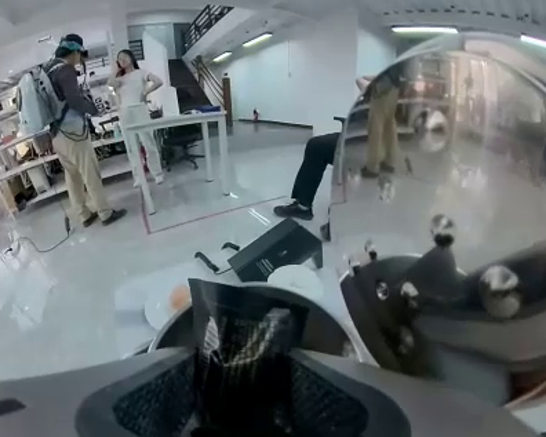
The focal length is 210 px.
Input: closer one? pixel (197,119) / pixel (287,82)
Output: Pixel (197,119).
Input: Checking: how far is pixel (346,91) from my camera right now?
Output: Around 384 centimeters.
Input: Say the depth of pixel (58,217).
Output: Around 168 centimeters.
